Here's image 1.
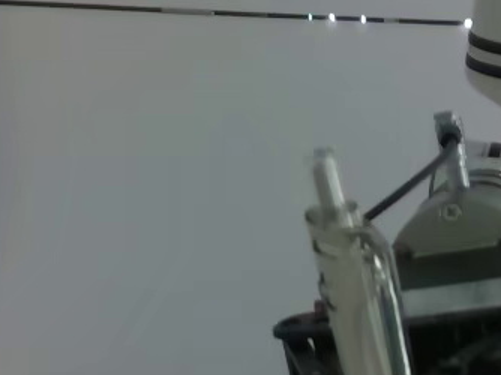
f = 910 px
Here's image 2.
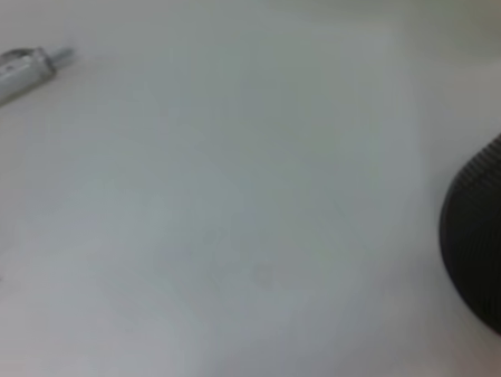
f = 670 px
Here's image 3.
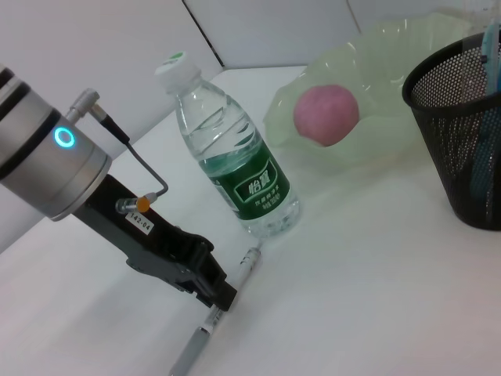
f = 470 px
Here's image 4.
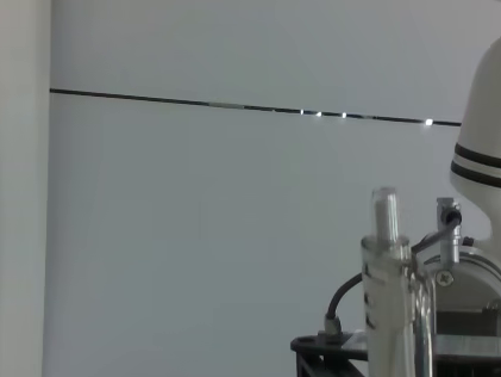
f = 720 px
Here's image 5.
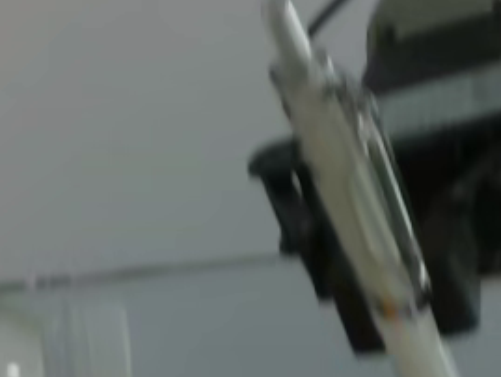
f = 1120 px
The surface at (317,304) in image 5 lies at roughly 34.4 inches from the camera.
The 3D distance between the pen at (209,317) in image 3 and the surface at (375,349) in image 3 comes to 5.7 inches.
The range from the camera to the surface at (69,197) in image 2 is 9.3 inches.
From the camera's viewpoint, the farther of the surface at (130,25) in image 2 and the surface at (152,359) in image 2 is the surface at (130,25) in image 2.
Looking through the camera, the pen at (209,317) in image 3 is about 15.3 inches away.
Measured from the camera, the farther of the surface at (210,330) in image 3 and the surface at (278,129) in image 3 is the surface at (278,129) in image 3.
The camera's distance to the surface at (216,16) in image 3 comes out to 32.8 inches.
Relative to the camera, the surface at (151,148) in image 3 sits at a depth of 31.7 inches.
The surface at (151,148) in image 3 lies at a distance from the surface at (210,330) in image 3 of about 19.2 inches.
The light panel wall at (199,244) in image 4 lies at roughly 32.8 inches from the camera.
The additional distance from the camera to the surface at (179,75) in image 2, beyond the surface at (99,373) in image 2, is 1.3 inches.
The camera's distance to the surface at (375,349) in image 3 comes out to 11.7 inches.
